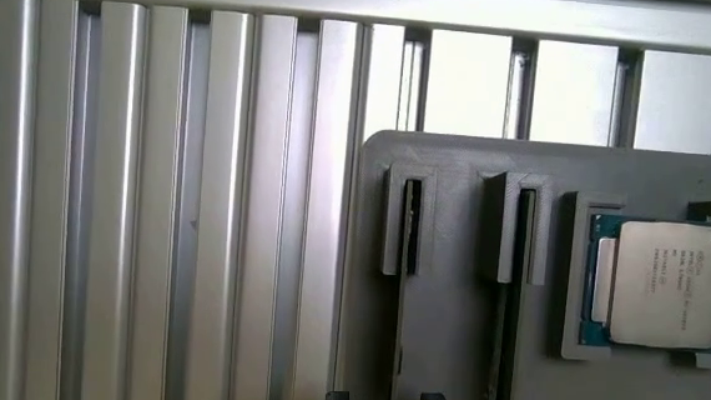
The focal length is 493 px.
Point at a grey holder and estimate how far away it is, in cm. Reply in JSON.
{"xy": [447, 173], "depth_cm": 17.4}
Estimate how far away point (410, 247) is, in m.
0.16
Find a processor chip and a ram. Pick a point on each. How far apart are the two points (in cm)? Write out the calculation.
Processor chip: pixel (665, 284), depth ≈ 16.3 cm
Ram: pixel (409, 229), depth ≈ 15.6 cm
Difference across the image ≈ 8.9 cm
Depth difference = 16.3 - 15.6 = 0.7 cm
Straight-line distance = √(difference across the image² + depth difference²) = √(8.9² + 0.7²) = 8.9 cm
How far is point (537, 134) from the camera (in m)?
0.18
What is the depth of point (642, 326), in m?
0.16
